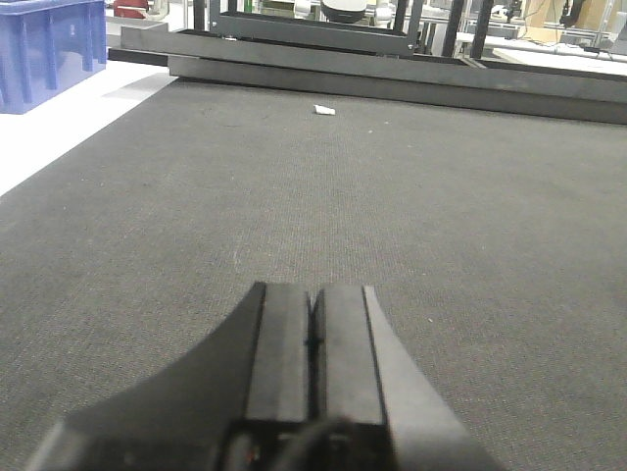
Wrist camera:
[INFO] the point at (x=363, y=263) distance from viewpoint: 0.398 metres
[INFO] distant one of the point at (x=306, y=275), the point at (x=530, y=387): The point at (x=306, y=275)
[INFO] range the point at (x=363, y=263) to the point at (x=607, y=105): 0.829 metres
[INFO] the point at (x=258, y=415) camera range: 0.070 metres
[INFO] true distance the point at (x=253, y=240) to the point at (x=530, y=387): 0.233 metres
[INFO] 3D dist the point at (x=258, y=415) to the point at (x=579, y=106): 1.080 metres
